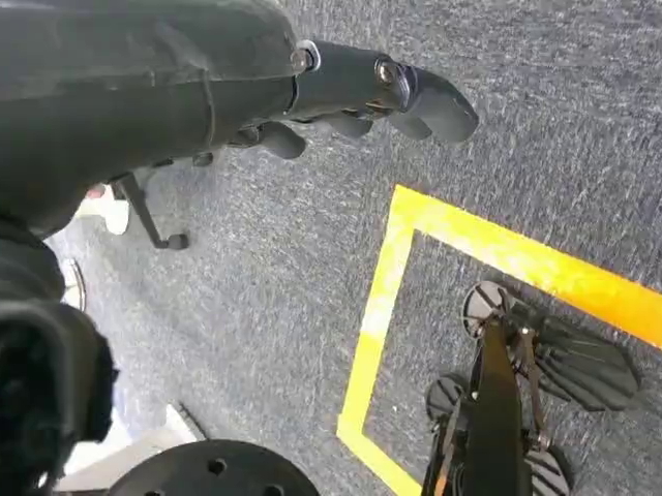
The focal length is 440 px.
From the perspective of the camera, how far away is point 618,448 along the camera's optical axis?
0.515 m

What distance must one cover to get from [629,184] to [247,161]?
0.622 m

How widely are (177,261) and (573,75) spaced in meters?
0.871

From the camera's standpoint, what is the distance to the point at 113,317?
128.9 cm

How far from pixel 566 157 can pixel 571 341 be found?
8.79 inches

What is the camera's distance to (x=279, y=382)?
35.42 inches

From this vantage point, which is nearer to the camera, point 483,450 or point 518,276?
point 483,450

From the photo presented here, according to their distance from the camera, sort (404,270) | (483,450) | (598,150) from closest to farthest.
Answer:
1. (483,450)
2. (598,150)
3. (404,270)

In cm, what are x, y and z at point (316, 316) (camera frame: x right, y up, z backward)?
(-2.6, -12.5, -80.7)

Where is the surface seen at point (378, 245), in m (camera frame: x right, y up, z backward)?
(0.075, 0.004, -0.697)

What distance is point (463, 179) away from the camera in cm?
58.7

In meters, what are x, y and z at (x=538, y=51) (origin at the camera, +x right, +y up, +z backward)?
(0.243, 0.231, -0.503)

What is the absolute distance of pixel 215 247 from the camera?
0.948 m

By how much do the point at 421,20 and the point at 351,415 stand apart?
25.61 inches

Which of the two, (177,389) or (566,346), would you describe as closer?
(566,346)

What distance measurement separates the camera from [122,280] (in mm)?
1215

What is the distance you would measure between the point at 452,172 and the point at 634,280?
25.6cm

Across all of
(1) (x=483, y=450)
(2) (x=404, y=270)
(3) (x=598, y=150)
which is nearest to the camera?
(1) (x=483, y=450)

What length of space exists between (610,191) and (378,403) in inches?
19.26

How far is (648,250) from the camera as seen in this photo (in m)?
0.465

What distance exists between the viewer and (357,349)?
76.2 cm

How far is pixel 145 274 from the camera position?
114.0cm
